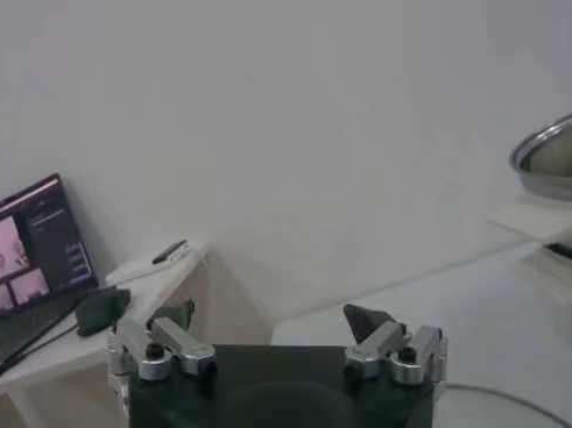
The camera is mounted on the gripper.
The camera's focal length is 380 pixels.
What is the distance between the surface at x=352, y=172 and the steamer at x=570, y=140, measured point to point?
31.0 centimeters.

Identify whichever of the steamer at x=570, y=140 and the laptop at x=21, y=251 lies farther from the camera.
The laptop.

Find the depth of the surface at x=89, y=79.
69.7 centimeters.

